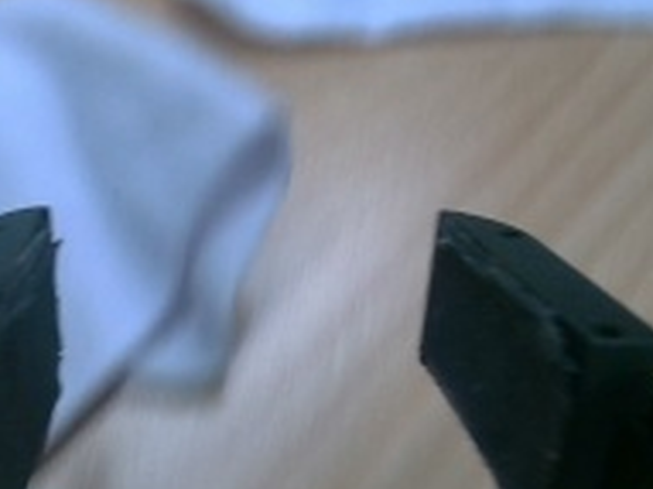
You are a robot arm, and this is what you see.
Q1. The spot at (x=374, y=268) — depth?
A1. 6.6 inches

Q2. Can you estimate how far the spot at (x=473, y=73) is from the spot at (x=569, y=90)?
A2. 1.0 inches

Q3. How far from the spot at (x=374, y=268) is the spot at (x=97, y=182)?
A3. 2.5 inches

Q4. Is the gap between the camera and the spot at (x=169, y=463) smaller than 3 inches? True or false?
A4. false

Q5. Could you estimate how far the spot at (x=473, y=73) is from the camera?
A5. 8.0 inches

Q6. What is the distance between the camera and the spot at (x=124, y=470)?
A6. 5.2 inches

